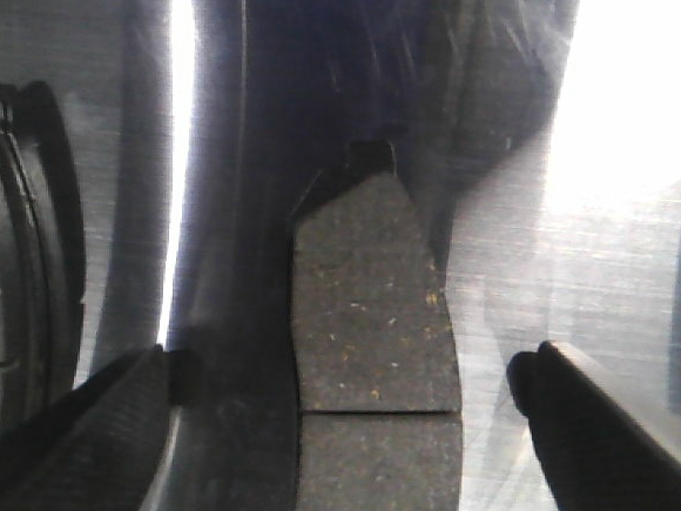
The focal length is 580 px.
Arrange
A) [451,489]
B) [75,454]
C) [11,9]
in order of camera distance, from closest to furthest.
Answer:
[75,454] < [451,489] < [11,9]

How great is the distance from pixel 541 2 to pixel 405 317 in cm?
8.0

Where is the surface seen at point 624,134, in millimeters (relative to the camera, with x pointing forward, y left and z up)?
(134, -66, 28)

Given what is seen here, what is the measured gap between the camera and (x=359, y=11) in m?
0.132

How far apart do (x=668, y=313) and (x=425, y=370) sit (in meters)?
0.065

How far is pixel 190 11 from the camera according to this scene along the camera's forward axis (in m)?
0.132

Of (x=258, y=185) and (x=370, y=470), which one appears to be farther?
(x=258, y=185)

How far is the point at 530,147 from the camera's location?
136 millimetres

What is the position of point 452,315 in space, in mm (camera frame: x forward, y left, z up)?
(136, -26, -14)

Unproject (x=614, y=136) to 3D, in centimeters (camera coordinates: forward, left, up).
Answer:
(13.5, -6.4, 2.8)

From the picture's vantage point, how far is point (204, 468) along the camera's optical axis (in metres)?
0.137

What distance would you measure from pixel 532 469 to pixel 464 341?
0.034 metres

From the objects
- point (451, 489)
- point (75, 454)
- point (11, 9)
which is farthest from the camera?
point (11, 9)

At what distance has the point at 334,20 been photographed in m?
0.132

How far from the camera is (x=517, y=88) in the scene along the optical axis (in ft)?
0.443

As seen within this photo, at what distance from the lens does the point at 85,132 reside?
0.134 m

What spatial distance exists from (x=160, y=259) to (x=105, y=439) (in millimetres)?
55

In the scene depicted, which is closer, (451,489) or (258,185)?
(451,489)

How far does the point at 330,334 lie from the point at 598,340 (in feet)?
0.217

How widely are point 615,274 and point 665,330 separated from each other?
0.018 metres

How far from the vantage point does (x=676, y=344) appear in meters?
0.137

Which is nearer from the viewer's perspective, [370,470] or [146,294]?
[370,470]

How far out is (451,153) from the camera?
5.34 inches
